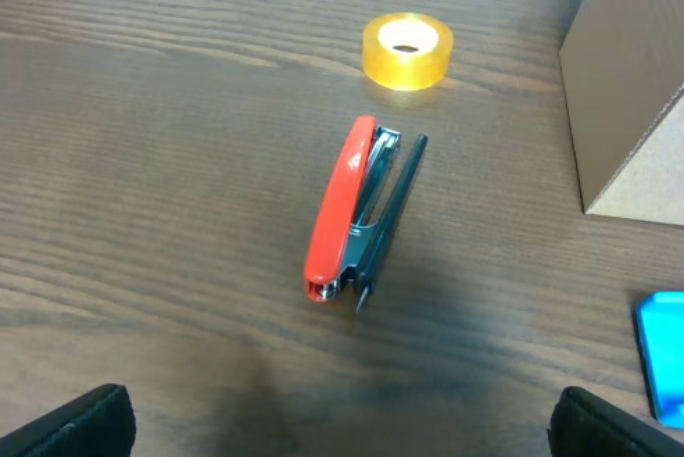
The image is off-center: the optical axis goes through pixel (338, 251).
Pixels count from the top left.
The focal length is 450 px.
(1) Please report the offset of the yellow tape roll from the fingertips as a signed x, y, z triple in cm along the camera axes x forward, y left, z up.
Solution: (18.6, -4.4, 16.6)
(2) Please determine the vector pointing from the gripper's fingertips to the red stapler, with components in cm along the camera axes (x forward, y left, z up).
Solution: (10.1, -0.5, 3.5)
